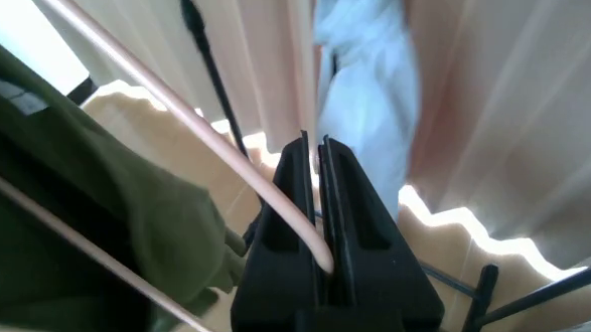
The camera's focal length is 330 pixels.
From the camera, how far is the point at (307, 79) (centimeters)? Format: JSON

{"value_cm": 94.9}

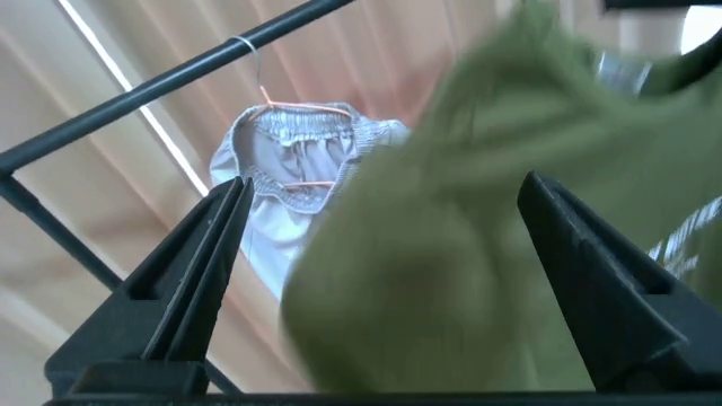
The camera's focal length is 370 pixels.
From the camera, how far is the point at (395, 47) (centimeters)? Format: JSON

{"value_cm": 67.7}

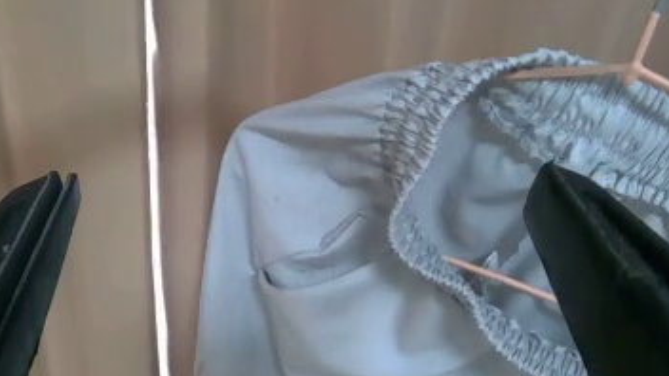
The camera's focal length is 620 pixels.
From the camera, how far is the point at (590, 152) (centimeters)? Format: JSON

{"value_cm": 30.6}

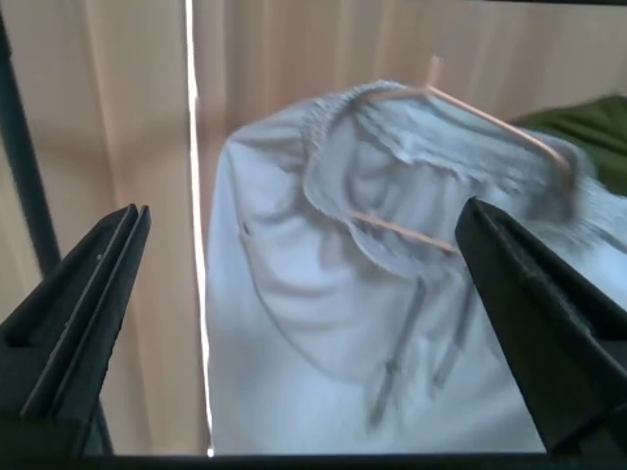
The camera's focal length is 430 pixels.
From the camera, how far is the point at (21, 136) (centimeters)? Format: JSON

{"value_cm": 27.2}

